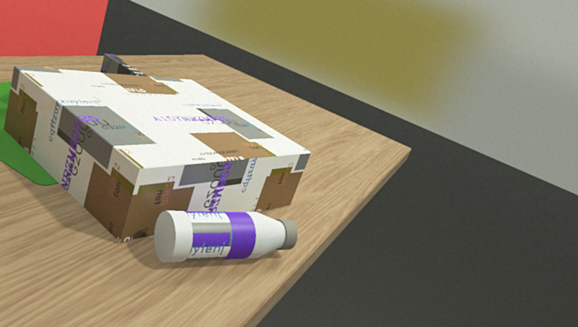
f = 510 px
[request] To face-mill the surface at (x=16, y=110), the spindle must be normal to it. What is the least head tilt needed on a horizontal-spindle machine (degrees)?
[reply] 0°.
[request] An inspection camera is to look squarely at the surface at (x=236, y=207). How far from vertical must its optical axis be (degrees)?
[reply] 90°.
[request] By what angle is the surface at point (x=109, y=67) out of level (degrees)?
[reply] 90°.
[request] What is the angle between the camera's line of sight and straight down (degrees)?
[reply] 71°.
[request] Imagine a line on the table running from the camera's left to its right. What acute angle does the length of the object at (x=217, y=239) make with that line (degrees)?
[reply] 33°.
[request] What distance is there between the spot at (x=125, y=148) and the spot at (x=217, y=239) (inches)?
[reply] 4 in.
